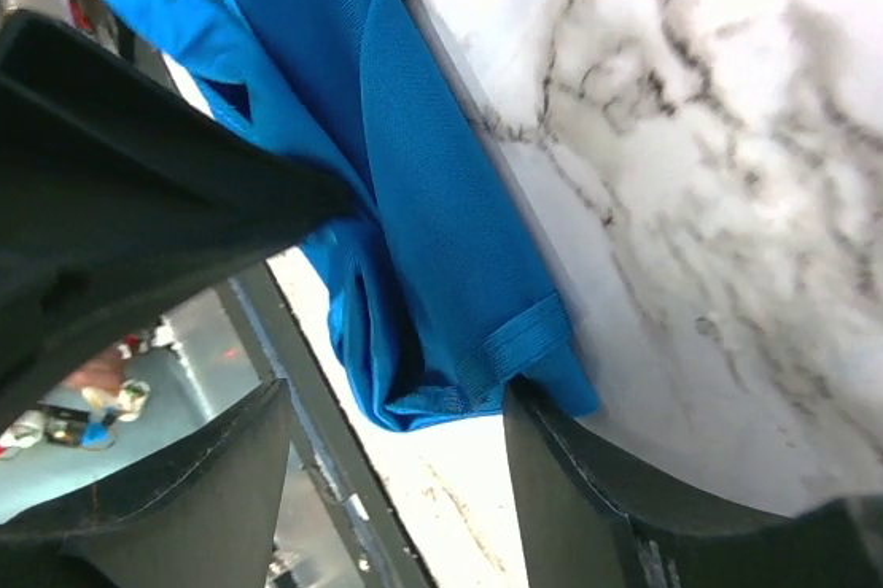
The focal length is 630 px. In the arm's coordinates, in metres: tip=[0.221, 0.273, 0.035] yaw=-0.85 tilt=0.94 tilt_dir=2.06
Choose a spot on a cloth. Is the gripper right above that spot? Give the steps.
Cloth: pixel (296, 37)
Where the gripper would land: (440, 370)
Error right in the image ~ -0.052 m
Error up in the image ~ 0.068 m
Image right, in the arm's axes = (cos(yaw), sin(yaw)) = (cos(-0.85), sin(-0.85)) = (0.660, -0.751)
Image up, in the arm's axes = (-sin(yaw), cos(yaw)) = (0.751, 0.660)
Move = error right * image right + error up * image up = -0.052 * (0.660, -0.751) + 0.068 * (0.751, 0.660) = (0.017, 0.084) m
Goal = tip + move = (0.221, 0.273) + (0.017, 0.084) = (0.238, 0.357) m
Distance to move = sqrt(0.017**2 + 0.084**2) = 0.086 m
Lined up (within 0.02 m)? 0.086 >= 0.02, so no
